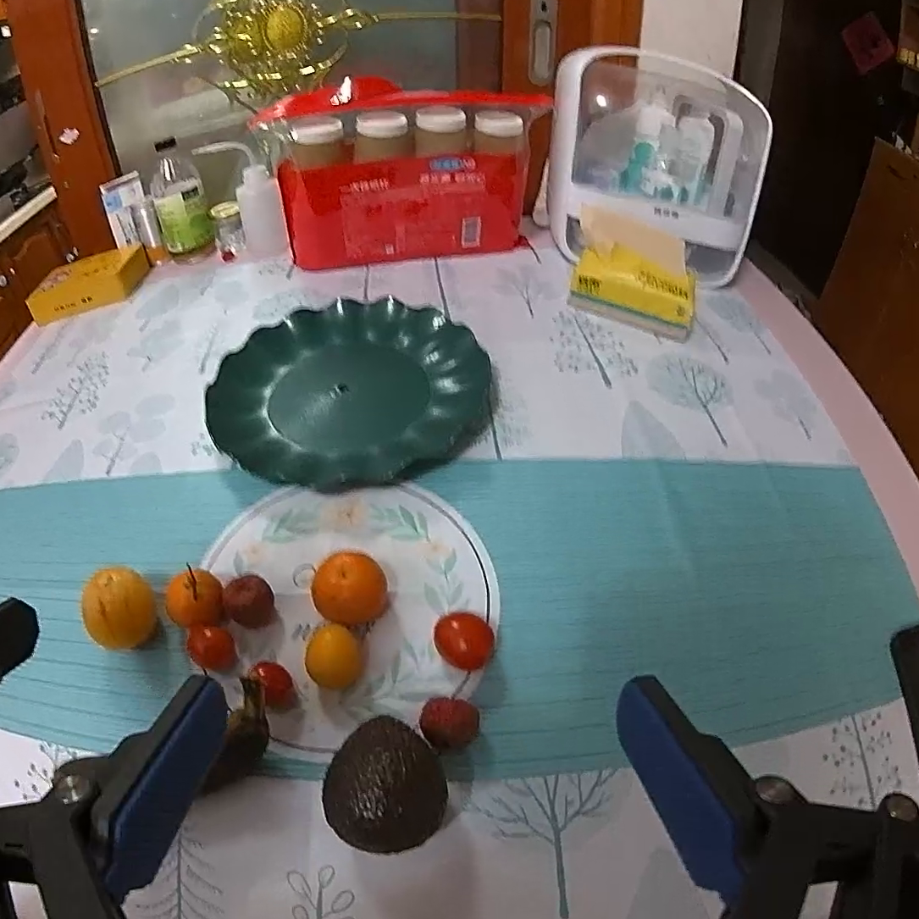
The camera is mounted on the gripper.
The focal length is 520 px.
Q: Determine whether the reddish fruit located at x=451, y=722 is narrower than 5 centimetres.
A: yes
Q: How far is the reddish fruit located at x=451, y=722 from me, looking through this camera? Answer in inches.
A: The reddish fruit located at x=451, y=722 sits about 10.0 inches away.
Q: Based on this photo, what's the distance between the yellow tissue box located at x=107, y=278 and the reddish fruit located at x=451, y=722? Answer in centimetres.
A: Approximately 69.8 centimetres.
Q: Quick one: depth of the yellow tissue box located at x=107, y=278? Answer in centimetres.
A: I'd estimate 55.0 centimetres.
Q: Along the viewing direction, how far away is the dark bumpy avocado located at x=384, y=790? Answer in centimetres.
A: Roughly 21.1 centimetres from the viewpoint.
